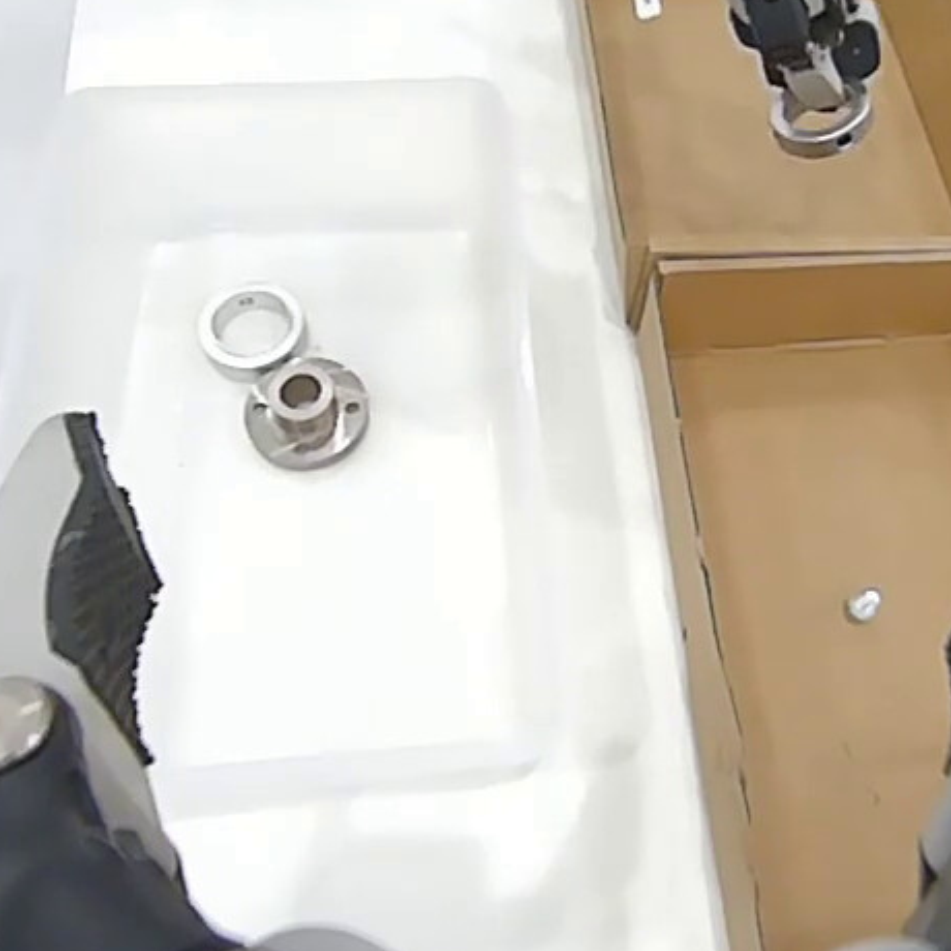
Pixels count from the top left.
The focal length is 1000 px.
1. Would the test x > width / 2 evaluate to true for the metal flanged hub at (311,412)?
no
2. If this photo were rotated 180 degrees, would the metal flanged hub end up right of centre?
yes
